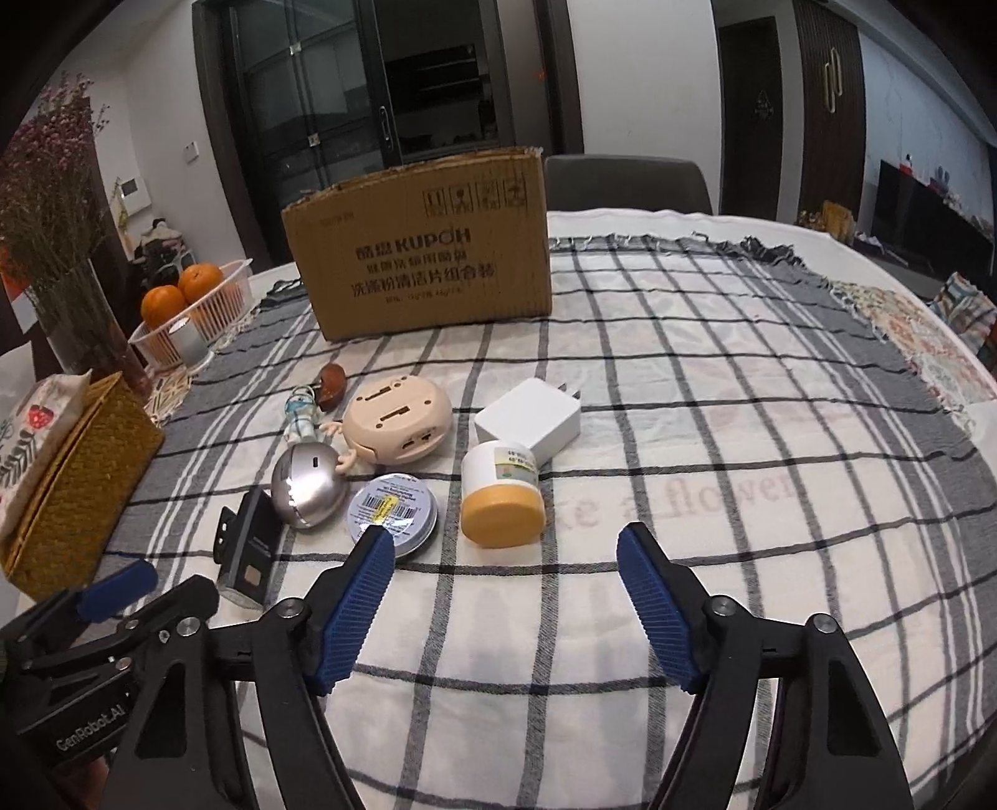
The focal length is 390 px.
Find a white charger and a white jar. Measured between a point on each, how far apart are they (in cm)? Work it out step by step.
White charger: at (534, 414), depth ≈ 22.2 cm
White jar: at (500, 485), depth ≈ 16.9 cm
Offset across the image ≈ 3.9 cm
Depth offset = 22.2 - 16.9 = 5.3 cm
Distance = sqrt(offset across the image^2 + depth offset^2) = sqrt(3.9^2 + 5.3^2) = 6.6 cm
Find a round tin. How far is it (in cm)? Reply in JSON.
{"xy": [396, 501], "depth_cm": 19.4}
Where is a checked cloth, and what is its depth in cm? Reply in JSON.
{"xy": [780, 448], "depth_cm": 20.5}
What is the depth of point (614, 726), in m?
0.119
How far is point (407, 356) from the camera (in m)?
0.328
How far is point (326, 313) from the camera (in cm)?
33.9
